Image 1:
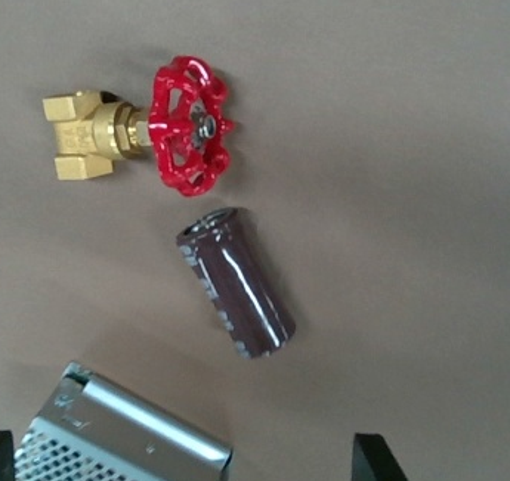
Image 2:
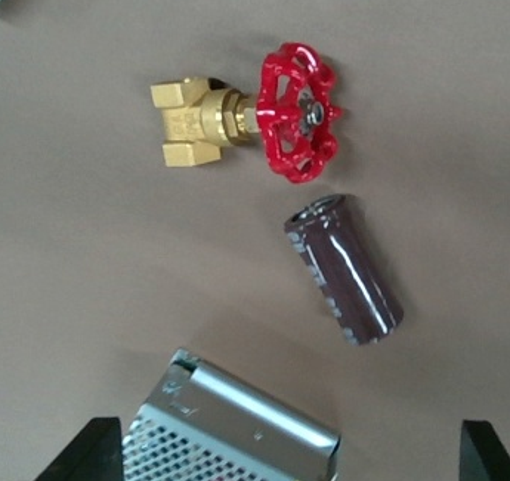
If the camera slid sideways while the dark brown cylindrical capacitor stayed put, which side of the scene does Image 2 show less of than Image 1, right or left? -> right
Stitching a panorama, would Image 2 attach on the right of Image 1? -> no
